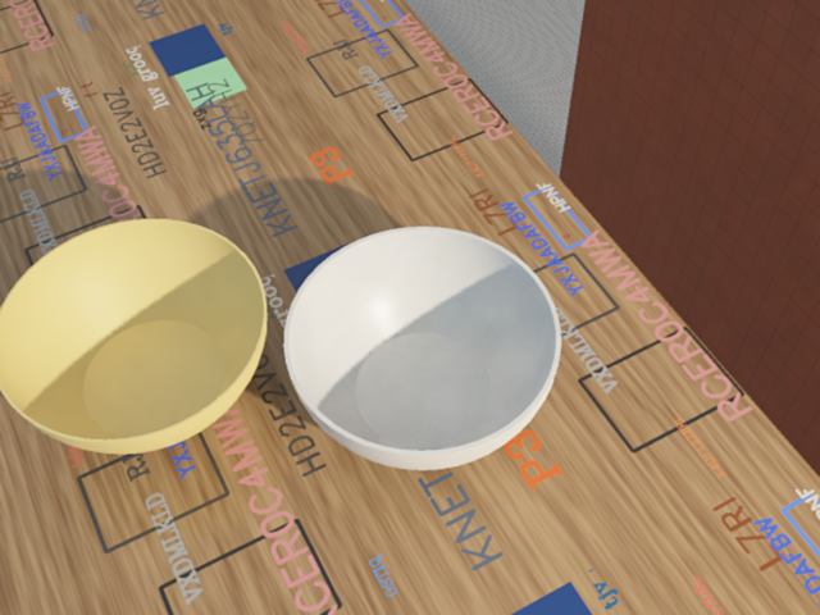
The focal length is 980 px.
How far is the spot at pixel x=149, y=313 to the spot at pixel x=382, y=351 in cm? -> 11.6
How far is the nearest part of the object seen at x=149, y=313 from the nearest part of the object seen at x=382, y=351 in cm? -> 0.8
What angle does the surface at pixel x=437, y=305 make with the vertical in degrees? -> 42
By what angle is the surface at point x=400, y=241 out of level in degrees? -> 84
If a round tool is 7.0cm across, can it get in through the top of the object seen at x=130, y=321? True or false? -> True.
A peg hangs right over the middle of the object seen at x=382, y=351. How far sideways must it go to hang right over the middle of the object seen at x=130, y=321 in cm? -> 12.6
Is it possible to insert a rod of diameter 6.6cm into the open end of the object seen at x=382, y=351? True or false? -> True.
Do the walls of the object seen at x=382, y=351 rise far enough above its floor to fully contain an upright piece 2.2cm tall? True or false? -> True.
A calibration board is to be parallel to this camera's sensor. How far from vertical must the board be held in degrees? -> 54
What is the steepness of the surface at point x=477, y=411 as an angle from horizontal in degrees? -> 1
